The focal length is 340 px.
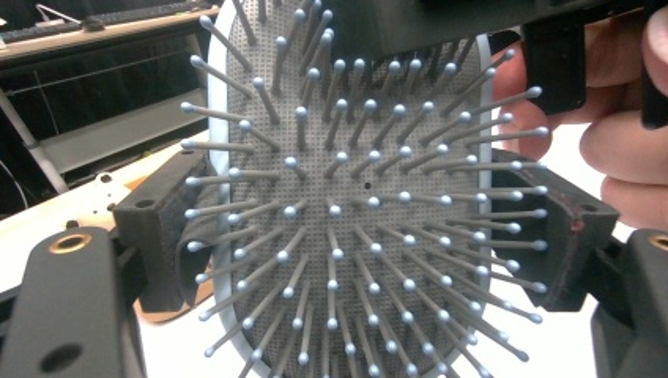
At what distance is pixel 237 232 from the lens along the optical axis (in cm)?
7.9

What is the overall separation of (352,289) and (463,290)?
0.028 metres

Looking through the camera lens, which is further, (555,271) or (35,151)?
(35,151)

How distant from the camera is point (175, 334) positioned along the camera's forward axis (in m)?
0.223

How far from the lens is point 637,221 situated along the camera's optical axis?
11.3 cm

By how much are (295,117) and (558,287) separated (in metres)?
0.073

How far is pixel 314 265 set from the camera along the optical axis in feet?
0.283

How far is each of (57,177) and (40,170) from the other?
0.066 meters

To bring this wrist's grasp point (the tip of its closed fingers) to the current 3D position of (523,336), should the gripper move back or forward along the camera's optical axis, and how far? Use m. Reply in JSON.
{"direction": "forward", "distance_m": 0.090}

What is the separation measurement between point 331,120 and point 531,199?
52mm

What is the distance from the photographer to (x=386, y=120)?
8.8 cm

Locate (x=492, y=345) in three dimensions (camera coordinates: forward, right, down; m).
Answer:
(0.195, 0.090, 0.090)

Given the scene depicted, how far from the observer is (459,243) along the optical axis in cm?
8.7

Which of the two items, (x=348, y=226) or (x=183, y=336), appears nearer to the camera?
(x=348, y=226)

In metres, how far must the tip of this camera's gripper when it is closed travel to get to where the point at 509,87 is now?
0.063

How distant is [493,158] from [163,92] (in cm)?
187.8

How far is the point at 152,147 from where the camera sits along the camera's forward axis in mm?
1874

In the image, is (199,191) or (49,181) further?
(49,181)

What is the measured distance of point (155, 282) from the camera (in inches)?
2.90

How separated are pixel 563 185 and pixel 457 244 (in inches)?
1.13

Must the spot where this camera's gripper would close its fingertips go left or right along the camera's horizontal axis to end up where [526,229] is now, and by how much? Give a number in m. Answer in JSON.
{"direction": "right", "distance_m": 0.042}

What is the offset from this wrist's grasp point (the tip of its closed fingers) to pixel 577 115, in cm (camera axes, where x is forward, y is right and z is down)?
(2.1, 8.8, -2.3)

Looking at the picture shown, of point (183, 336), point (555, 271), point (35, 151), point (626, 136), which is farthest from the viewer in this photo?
point (35, 151)

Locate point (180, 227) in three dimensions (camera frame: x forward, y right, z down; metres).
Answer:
(0.076, -0.035, 0.008)

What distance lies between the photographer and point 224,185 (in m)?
0.085

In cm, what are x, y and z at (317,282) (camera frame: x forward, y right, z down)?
(8.6, -0.4, 2.3)

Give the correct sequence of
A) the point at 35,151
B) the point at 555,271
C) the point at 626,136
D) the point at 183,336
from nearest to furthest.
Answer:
the point at 555,271, the point at 626,136, the point at 183,336, the point at 35,151
